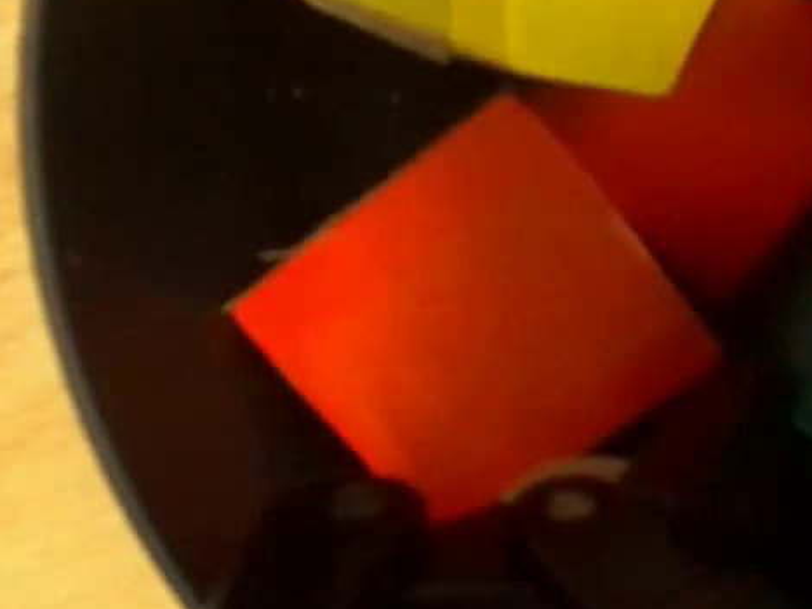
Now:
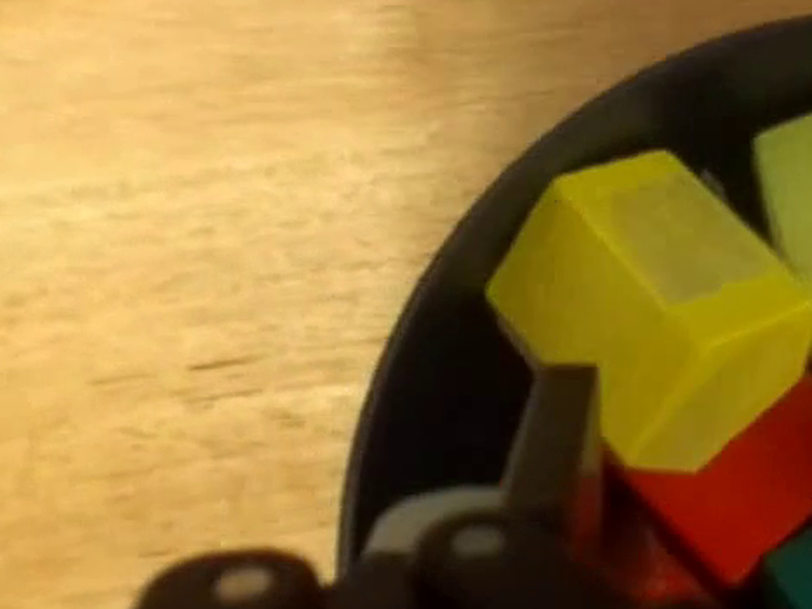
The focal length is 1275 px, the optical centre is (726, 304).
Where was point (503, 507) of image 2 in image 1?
on the gripper
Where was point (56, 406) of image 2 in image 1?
out of view
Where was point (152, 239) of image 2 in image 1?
out of view
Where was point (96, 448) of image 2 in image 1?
out of view
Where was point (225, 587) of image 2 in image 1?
on the gripper
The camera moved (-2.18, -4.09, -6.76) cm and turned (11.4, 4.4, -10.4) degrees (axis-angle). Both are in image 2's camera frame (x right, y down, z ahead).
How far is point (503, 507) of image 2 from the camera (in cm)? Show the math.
Same point in image 1: it moves with the camera, so can't triangulate
Estimated depth ≈ 12.0 cm
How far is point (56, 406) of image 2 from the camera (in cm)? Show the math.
Same point in image 1: out of view, so can't triangulate
Estimated depth ≈ 24.6 cm
